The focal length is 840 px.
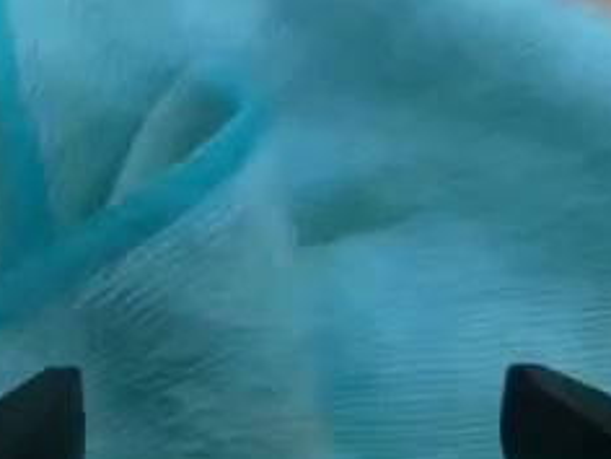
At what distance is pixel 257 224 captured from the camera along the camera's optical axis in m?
0.147

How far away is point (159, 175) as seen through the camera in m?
0.147

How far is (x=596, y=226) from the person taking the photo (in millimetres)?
147

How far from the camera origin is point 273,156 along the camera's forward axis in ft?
0.485

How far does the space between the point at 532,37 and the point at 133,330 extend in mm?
84

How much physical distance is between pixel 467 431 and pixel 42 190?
0.087m

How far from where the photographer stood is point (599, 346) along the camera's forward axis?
148 mm

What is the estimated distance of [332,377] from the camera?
0.487 feet

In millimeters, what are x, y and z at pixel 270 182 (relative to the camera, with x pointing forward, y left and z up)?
(147, 7, 8)

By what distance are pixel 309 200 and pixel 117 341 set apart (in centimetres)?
4.2

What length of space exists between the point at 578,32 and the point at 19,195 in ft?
0.331

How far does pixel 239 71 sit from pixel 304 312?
0.143 feet

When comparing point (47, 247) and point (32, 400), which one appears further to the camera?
point (47, 247)

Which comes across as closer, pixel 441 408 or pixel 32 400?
pixel 32 400

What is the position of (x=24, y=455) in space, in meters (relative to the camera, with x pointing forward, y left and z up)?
(0.079, 0.027, -0.022)

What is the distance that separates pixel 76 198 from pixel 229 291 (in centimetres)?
3.3

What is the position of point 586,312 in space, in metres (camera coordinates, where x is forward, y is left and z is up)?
(0.148, -0.047, -0.014)

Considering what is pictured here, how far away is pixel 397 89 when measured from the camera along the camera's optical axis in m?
0.147

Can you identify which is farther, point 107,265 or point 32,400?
point 107,265

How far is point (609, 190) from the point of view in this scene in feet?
0.479

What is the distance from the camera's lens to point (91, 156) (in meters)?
0.150
